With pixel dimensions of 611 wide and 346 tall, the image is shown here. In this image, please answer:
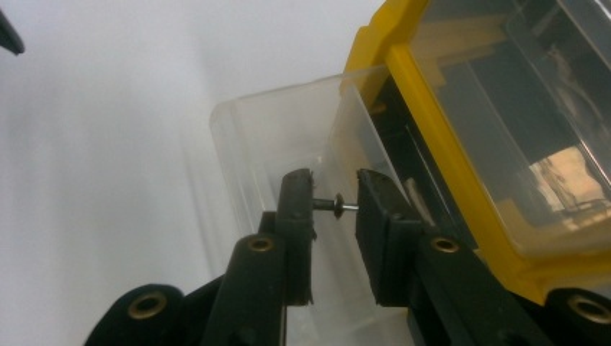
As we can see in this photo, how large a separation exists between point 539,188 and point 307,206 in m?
0.100

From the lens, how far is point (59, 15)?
0.288 m

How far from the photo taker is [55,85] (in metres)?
0.263

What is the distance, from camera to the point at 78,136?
9.80 inches

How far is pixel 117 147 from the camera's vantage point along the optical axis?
9.81 inches

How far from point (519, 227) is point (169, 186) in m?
0.225

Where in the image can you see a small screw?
(333, 203)

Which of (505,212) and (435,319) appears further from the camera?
(505,212)

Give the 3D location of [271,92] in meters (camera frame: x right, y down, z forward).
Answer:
(-0.017, -0.041, 0.162)

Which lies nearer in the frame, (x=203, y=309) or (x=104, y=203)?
(x=203, y=309)

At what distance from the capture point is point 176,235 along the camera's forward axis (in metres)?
0.230

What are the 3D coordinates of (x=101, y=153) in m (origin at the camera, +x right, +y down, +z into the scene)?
(-0.161, -0.015, 0.246)

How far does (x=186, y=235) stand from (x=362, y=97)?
158mm

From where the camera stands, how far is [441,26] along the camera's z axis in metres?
0.148

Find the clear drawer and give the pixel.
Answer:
(288, 136)

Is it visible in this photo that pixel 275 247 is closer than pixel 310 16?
Yes

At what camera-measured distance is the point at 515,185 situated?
0.129m

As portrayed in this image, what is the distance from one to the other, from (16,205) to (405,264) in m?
0.276

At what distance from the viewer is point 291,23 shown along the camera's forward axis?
0.317 meters
